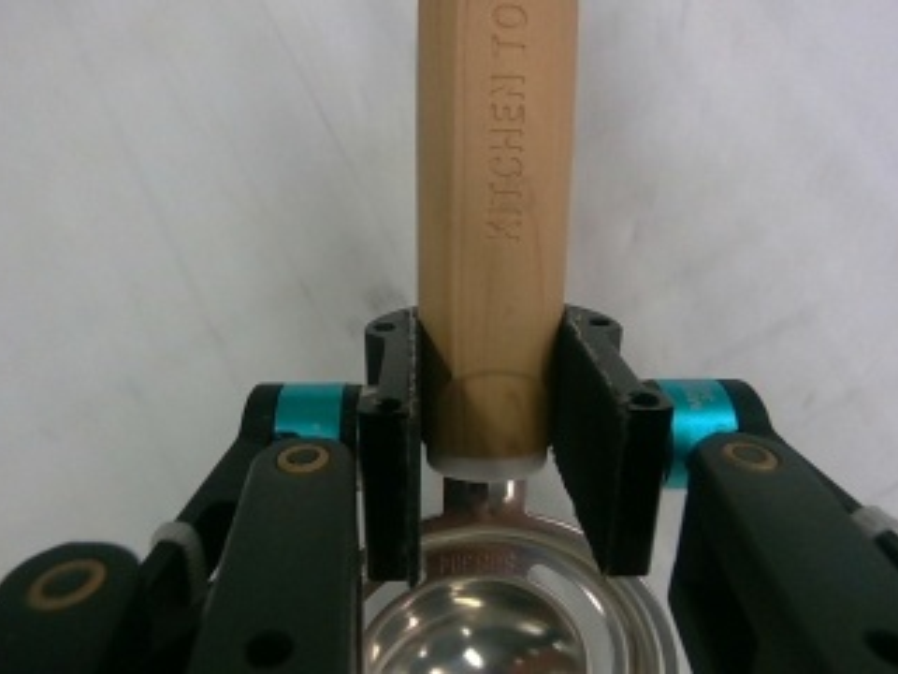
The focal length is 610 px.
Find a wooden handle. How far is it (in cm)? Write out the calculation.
Pixel: (495, 43)
Endpoints: (419, 240), (565, 240)
Span in pixels = 565 - 419 = 146 px
Real span ~ 2.2 cm
Depth = focal length * real span / span in pixels = 610 * 2.2 / 146 = 9.2 cm
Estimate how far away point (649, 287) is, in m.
0.133
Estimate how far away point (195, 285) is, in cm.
14.7
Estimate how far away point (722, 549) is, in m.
0.061
